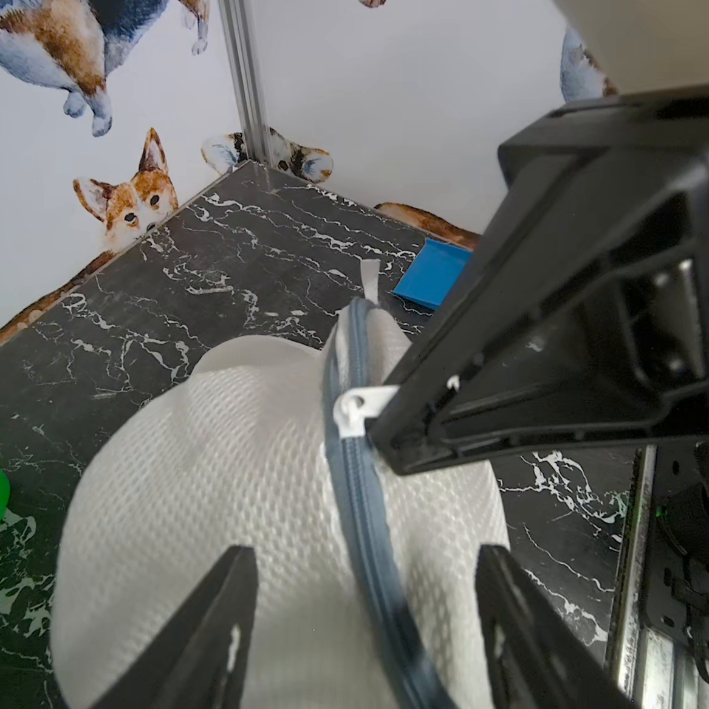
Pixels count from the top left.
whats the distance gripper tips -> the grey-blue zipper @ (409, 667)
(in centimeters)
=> 2.7 centimeters
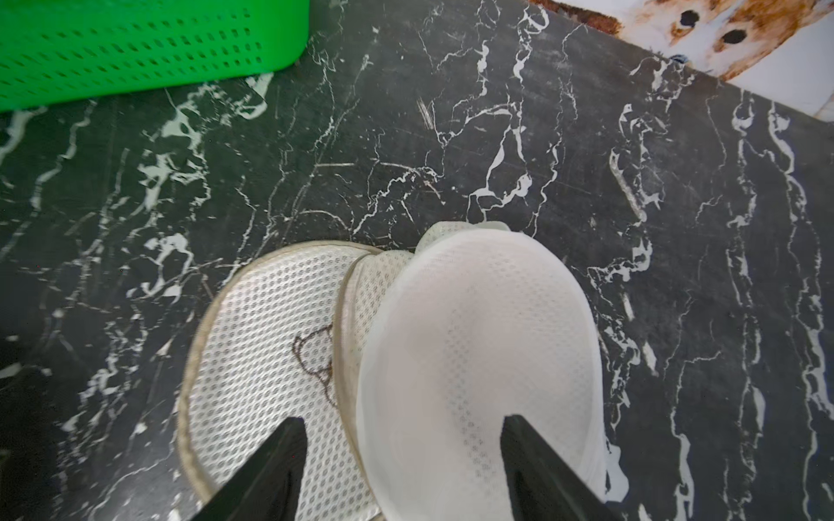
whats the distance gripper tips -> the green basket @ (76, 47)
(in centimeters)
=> 26.7 centimeters
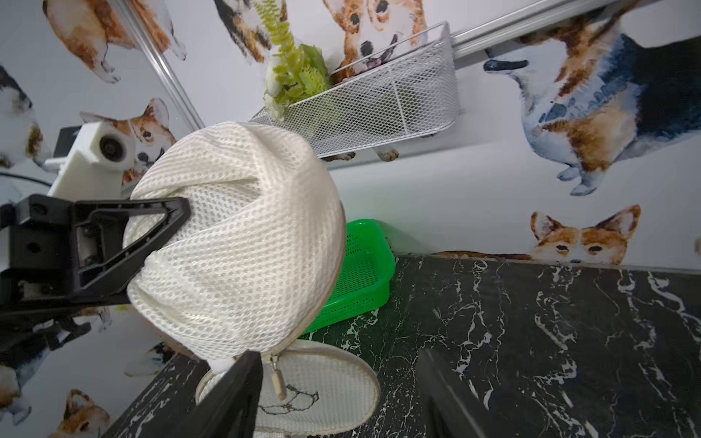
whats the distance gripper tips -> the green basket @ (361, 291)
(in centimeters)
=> 42.1 centimeters
